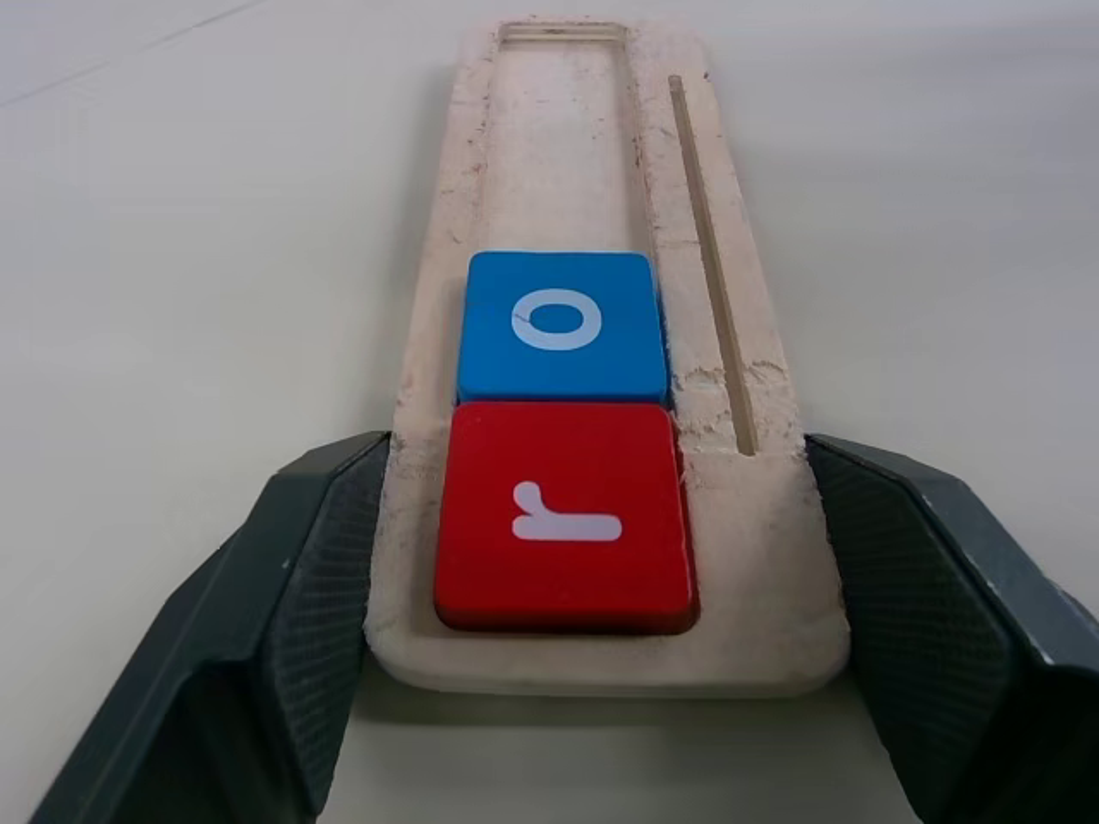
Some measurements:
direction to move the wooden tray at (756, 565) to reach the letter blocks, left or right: left
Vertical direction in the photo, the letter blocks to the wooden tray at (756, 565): down.
